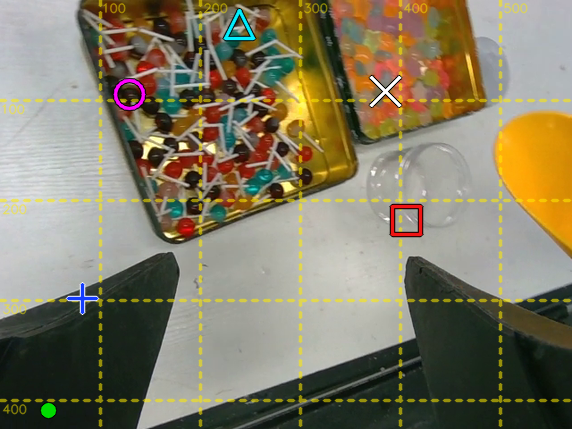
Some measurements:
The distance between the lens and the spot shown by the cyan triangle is 33.0 cm.
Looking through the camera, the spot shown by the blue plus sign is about 9.9 cm away.
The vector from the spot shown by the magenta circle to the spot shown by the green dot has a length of 25.5 cm.
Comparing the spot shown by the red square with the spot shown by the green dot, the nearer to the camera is the spot shown by the green dot.
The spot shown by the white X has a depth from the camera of 38.9 cm.
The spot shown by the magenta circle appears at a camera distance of 28.9 cm.
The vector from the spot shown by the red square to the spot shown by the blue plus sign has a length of 36.9 cm.
